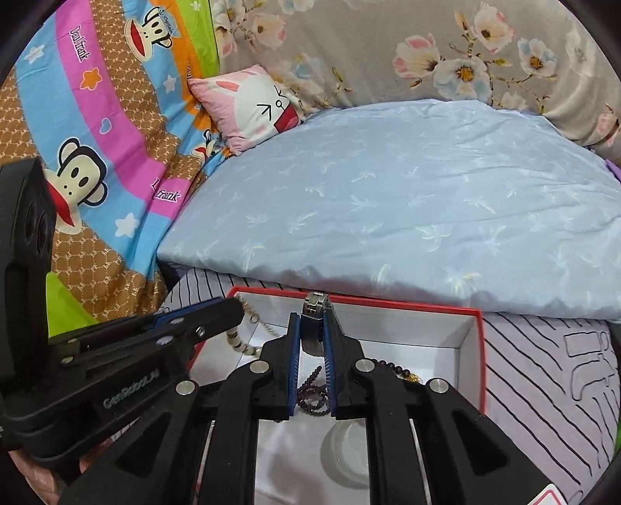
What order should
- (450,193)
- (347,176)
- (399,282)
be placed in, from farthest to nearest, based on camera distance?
1. (347,176)
2. (450,193)
3. (399,282)

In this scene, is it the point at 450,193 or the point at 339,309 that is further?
the point at 450,193

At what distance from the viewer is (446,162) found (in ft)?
1.226

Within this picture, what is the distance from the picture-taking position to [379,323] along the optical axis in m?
0.194

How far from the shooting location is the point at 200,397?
0.206 feet

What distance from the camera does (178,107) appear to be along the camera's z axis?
0.556 m

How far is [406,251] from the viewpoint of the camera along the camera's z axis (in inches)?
9.59

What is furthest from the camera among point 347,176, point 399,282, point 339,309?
point 347,176

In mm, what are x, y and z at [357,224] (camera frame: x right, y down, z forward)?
(58, -47, 300)

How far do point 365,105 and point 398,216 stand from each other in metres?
0.734

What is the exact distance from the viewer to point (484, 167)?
337 mm

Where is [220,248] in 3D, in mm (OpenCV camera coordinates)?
(-138, -20, 344)

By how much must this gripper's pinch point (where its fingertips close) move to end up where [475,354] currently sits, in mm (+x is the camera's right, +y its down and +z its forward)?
(118, 31, 7)

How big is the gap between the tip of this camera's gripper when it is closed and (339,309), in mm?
73

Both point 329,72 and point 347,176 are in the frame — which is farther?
point 329,72

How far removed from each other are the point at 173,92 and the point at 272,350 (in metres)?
0.803

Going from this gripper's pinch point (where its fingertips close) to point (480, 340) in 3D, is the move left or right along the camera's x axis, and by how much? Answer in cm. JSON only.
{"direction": "right", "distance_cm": 11.7}

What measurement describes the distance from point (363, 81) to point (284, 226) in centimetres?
74.3

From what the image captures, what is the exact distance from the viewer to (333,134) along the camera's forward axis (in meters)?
0.614

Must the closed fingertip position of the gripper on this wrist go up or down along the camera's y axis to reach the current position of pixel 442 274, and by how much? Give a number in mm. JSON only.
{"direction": "up", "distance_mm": 24}

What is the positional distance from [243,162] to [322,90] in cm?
47.4

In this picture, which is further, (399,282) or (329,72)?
(329,72)

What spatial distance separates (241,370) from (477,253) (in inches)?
9.81

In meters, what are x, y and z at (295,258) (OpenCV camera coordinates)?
(-0.019, -0.004, 0.283)

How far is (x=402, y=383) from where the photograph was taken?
66mm

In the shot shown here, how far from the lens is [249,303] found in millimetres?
244

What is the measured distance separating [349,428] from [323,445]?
2.9 centimetres
